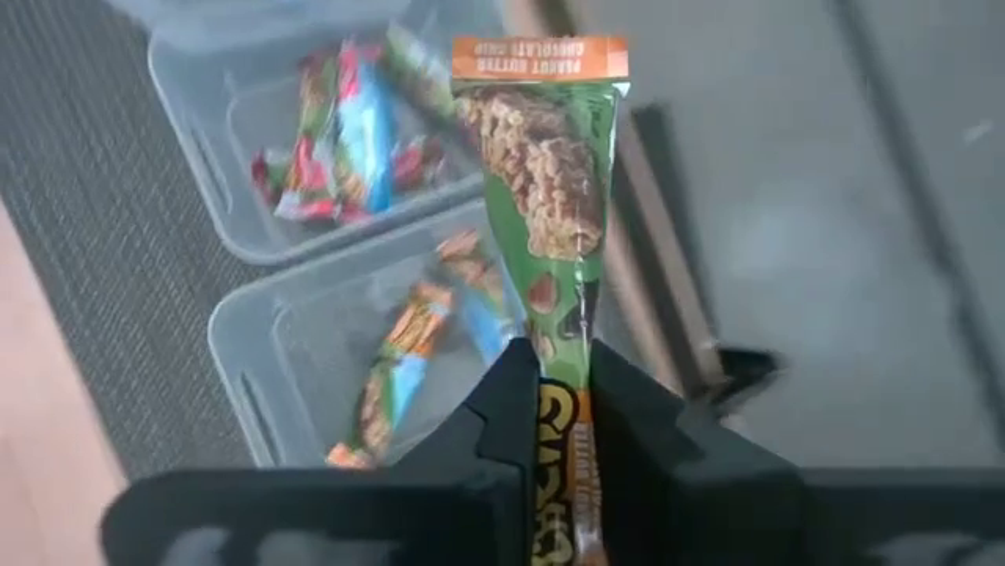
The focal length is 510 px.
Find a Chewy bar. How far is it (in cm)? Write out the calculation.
Position in the image: (396, 378)
Endpoints: (370, 368), (415, 390)
Size in the image = √((415 − 370)² + (390 − 368)²) = 50 px
True size ≈ 3.4 cm
Distance from the camera = focal length × true size / size in the image = 510 × 3.4 / 50 = 34.7 cm
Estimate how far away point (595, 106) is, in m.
0.092
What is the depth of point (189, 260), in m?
0.334
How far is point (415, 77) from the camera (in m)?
0.345
